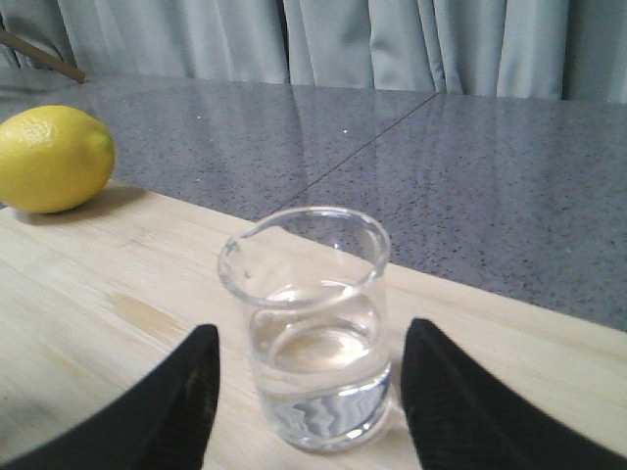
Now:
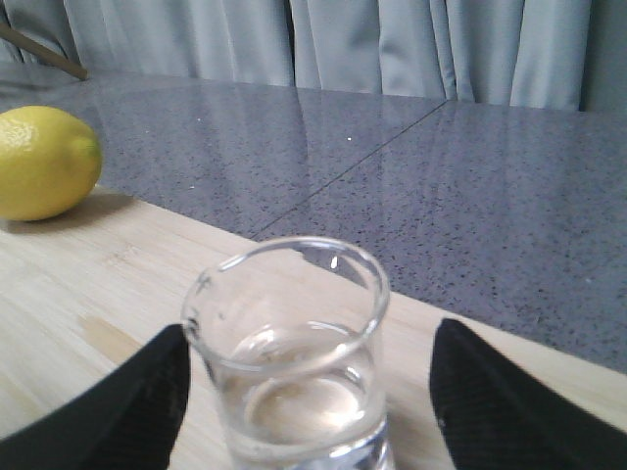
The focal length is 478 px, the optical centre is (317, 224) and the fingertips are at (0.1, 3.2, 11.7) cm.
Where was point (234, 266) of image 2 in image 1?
[256, 233]
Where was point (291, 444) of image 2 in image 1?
[310, 375]
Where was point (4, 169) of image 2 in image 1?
[26, 164]
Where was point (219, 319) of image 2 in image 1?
[246, 277]
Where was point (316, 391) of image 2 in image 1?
[327, 340]
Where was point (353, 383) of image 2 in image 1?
[359, 333]
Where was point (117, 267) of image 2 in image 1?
[136, 251]
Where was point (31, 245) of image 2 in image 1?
[53, 234]
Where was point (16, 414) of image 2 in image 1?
[60, 378]
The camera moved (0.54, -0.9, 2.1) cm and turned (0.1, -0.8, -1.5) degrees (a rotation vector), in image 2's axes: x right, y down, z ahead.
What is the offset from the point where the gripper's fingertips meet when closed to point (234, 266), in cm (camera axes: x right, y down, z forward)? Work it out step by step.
In image 1: (256, 233)
Lens distortion: small
Without the rotation = (256, 233) rotated by (-0.1, 0.8, 1.5) degrees = (263, 232)
Shift in y = 232 - 266 = -34 px
Pixels from centre = 232 - 224 = 8 px
Depth = (focal length * move down - pixels from centre * move ahead) / shift = (478 * (-0.9) - 8 * 2.1) / (-34) = (-430.2 - 16.8) / (-34) = -447 / (-34) = 13.1 cm
Right of the camera = (x - centre x) * depth / focal length = (234 - 317) * 13.1 / 478 = -2.3 cm
Down from the camera = (y - centre y) * depth / focal length = (266 - 224) * 13.1 / 478 = 1.2 cm
From the fingertips = (right, down, depth) - fingertips = (-2.3, 1.2, 13.1) - (0.1, 3.2, 11.7) = (-2.4, -2.0, 1.4) cm
If I closed now, would that point be between the fingertips? no
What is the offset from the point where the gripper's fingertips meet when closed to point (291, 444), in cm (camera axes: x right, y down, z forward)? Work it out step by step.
In image 1: (310, 375)
Lens distortion: small
Without the rotation = (310, 375) rotated by (-0.1, 0.8, 1.5) degrees = (313, 376)
Shift in y = 376 - 444 = -68 px
Pixels from centre = 376 - 224 = 152 px
Depth = (focal length * move down - pixels from centre * move ahead) / shift = (478 * (-0.9) - 152 * 2.1) / (-68) = (-430.2 - 319.2) / (-68) = -749.4 / (-68) = 11.0 cm
Right of the camera = (x - centre x) * depth / focal length = (291 - 317) * 11.0 / 478 = -0.6 cm
Down from the camera = (y - centre y) * depth / focal length = (444 - 224) * 11.0 / 478 = 5.1 cm
From the fingertips = (right, down, depth) - fingertips = (-0.6, 5.1, 11.0) - (0.1, 3.2, 11.7) = (-0.7, 1.9, -0.7) cm
If I closed now, would that point be between the fingertips? maybe
